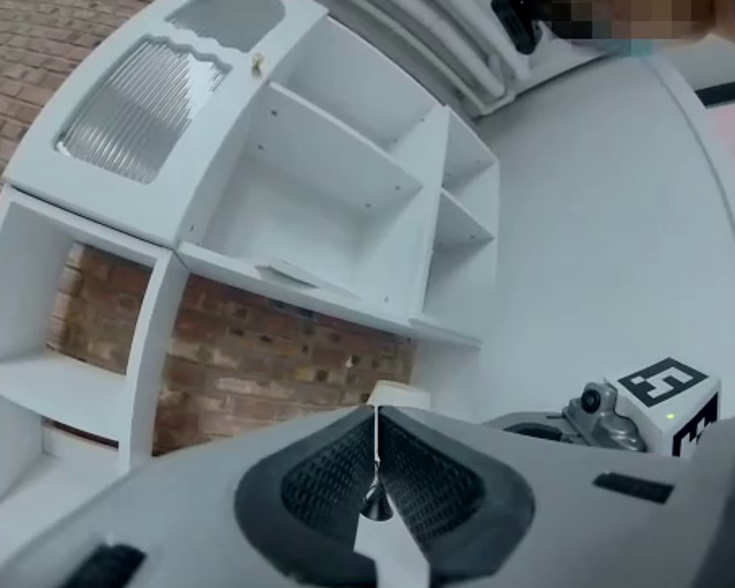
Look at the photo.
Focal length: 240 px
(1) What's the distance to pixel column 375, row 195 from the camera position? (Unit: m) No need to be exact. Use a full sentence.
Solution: The distance from the camera to pixel column 375, row 195 is 0.61 m.
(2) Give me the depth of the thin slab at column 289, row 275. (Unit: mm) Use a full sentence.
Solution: Looking through the camera, the thin slab at column 289, row 275 is about 334 mm away.
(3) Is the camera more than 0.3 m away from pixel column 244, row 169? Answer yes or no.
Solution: yes
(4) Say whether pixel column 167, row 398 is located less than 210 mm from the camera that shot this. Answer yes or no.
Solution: no
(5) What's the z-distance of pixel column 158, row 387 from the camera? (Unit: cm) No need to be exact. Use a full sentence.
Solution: Measured from the camera, pixel column 158, row 387 is 39 cm away.
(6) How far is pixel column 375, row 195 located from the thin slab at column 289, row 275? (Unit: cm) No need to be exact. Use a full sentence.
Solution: The direct distance between pixel column 375, row 195 and the thin slab at column 289, row 275 works out to 38 cm.
